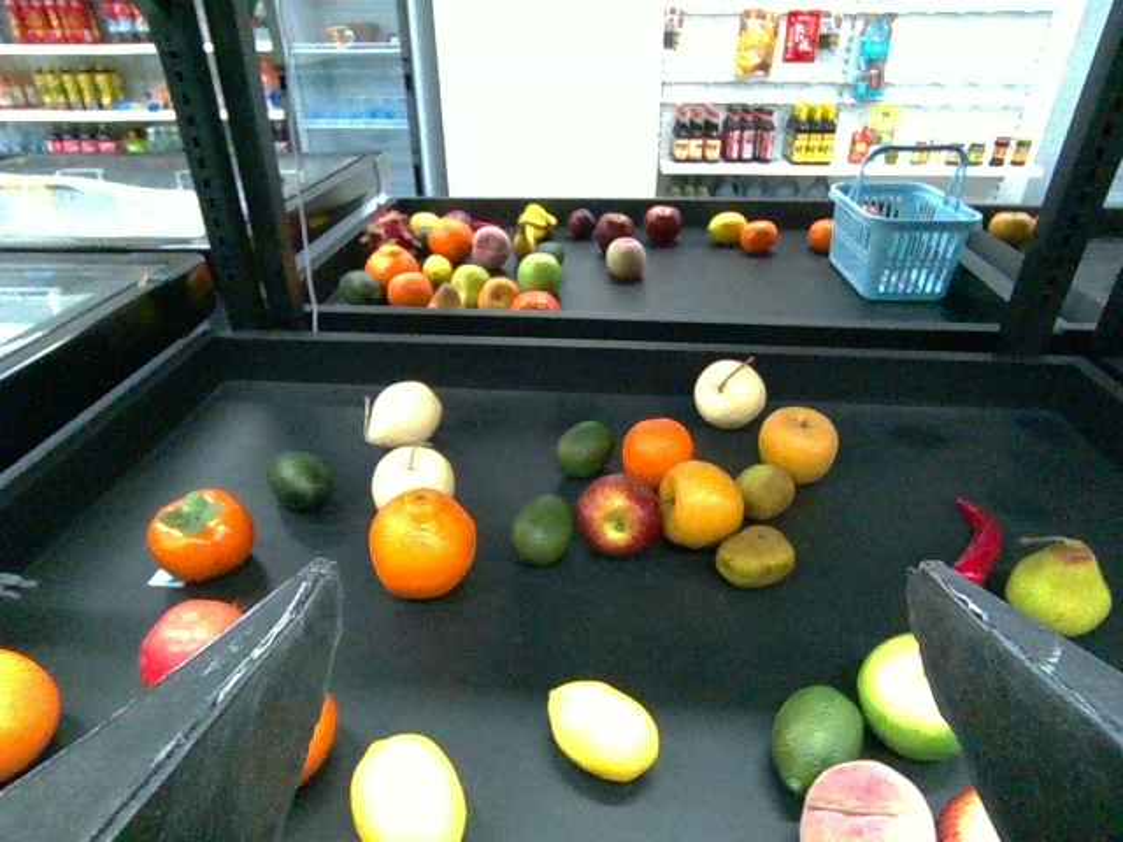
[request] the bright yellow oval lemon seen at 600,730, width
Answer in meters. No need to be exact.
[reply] I'd estimate 0.06 m.
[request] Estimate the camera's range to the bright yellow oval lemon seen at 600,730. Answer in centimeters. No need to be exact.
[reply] 49 cm.
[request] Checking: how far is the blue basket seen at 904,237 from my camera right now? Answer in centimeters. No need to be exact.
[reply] Roughly 149 cm from the viewpoint.
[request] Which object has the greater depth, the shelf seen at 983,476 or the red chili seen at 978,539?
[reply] the shelf
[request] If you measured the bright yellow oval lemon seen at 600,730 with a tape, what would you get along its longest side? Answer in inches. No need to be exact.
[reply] Approximately 4 in.
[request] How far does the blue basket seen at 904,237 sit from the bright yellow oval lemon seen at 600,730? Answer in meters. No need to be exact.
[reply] That's roughly 1.37 m.
